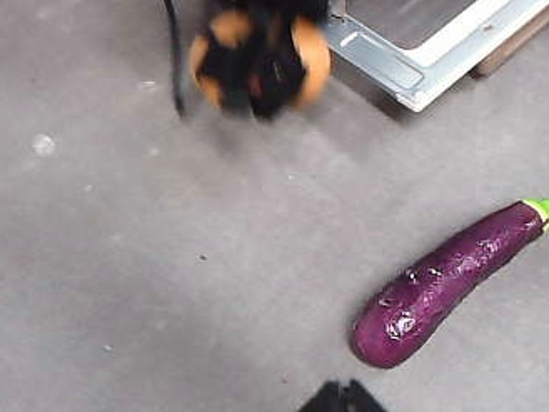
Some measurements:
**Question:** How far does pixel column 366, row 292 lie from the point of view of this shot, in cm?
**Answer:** That's 49 centimetres.

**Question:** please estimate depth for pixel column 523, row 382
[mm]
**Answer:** 432 millimetres, roughly.

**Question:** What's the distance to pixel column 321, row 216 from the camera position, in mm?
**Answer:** Its depth is about 527 millimetres.

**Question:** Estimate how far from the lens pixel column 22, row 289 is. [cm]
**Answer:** The depth is 54 centimetres.

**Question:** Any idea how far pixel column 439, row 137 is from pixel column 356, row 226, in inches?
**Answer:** Roughly 4 inches in a straight line.

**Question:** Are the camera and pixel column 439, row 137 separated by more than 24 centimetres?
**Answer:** yep

